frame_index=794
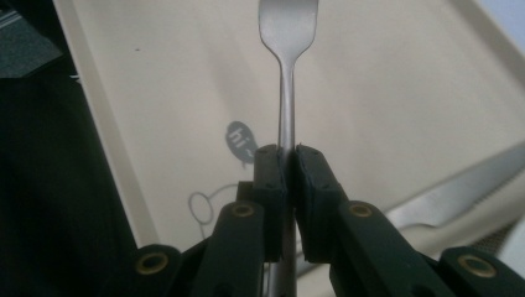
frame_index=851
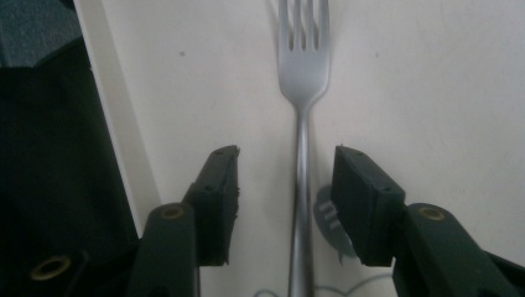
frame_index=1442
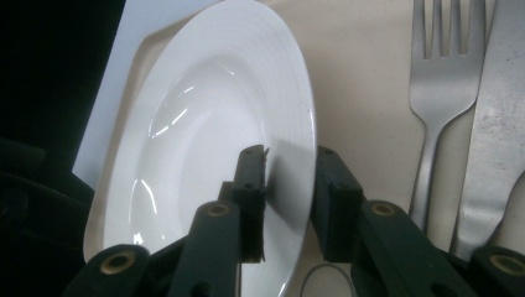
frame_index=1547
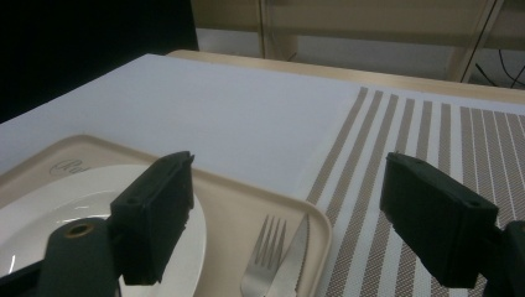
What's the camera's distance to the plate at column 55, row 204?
260 mm

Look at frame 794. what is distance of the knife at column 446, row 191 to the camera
159 mm

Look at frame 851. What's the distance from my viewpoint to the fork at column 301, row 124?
122 mm

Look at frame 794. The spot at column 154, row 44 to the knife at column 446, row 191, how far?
224 mm

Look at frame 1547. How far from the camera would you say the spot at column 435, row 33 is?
1131 mm

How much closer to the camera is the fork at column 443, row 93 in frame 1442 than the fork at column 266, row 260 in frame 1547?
117 mm

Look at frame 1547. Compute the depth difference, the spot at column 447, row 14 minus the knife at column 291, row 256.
852 mm

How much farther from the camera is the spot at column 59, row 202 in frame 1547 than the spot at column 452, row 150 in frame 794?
94 mm

